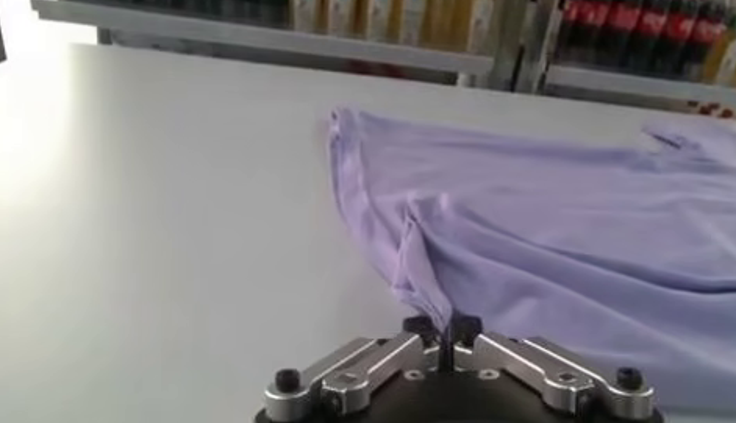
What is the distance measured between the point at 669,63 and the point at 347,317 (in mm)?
1202

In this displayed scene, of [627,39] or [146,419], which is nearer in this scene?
[146,419]

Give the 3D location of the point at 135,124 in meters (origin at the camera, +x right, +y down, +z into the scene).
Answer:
(-0.170, -0.064, 0.390)

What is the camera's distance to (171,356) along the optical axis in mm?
209

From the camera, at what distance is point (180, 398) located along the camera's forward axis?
0.194 meters

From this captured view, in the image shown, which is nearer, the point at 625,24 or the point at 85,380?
the point at 85,380

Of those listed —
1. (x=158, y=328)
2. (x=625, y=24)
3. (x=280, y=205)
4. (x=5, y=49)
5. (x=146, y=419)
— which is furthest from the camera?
(x=625, y=24)

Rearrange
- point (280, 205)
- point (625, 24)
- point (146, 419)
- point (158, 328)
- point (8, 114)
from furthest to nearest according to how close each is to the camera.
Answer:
point (625, 24)
point (8, 114)
point (280, 205)
point (158, 328)
point (146, 419)

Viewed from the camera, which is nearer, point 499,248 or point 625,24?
point 499,248

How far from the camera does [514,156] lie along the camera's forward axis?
0.428m

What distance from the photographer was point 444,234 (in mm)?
294

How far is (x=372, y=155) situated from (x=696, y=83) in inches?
42.76

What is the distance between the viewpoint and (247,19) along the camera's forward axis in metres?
1.024

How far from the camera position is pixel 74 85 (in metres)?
0.439

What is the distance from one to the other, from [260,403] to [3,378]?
9.0cm

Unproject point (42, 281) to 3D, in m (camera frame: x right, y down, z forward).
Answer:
(-0.142, 0.031, 0.238)

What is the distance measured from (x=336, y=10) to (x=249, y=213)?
2.706 feet

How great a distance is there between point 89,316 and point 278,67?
1.262 feet

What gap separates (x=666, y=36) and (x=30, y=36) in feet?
5.555

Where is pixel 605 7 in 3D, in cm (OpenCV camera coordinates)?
(51.0, -43.9, 105.6)

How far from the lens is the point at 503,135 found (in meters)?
0.468

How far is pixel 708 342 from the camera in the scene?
249 mm

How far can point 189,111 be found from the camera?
0.424 m
